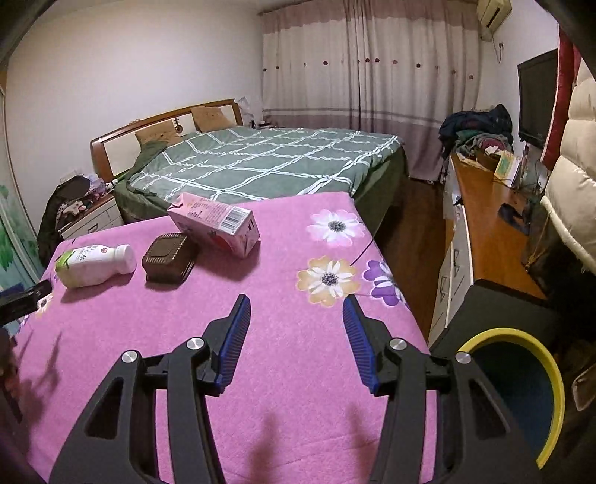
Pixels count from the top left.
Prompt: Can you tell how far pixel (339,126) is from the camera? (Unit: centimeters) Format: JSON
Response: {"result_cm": 263.2}

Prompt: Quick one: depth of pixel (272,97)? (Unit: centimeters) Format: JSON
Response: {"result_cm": 285.7}

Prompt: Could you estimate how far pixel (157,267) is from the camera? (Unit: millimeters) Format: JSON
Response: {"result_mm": 231}

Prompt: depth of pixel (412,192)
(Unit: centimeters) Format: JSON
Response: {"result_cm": 224.3}

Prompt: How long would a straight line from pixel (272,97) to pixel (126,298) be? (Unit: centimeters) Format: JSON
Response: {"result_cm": 345.1}

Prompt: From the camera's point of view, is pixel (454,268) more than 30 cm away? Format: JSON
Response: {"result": true}

